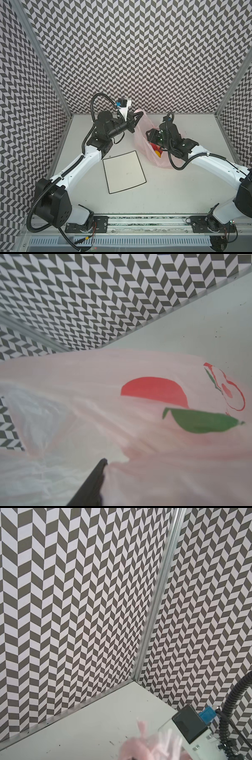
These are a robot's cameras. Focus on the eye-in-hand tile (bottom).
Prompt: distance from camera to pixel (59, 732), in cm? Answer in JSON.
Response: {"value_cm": 50.8}

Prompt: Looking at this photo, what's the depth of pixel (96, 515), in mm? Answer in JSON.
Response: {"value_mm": 455}

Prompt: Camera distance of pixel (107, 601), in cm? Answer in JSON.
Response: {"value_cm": 57.8}

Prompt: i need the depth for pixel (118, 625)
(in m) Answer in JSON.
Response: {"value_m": 0.660}

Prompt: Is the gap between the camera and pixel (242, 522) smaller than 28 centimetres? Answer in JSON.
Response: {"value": false}

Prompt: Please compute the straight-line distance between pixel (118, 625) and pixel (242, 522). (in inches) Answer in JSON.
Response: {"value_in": 19.0}

